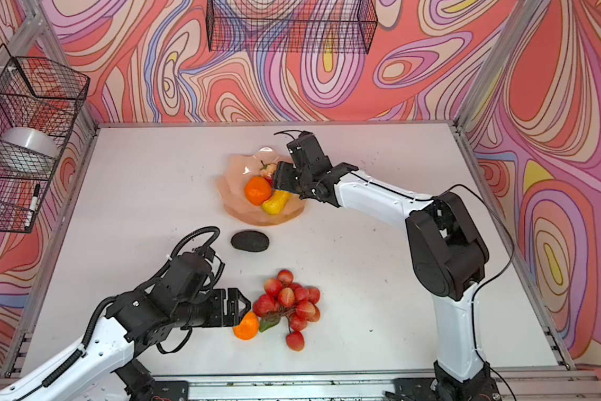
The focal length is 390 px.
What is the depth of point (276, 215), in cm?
99.5
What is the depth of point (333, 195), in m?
0.723
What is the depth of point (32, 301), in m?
0.922
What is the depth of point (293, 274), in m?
0.906
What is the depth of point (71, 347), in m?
0.504
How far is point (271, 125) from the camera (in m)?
1.280
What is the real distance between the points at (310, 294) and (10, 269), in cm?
67.3
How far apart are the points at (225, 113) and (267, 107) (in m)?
0.136
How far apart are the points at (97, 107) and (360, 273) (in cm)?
91.9
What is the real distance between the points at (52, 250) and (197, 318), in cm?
55.1
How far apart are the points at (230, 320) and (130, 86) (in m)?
0.771
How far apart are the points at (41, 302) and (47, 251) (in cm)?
15.6
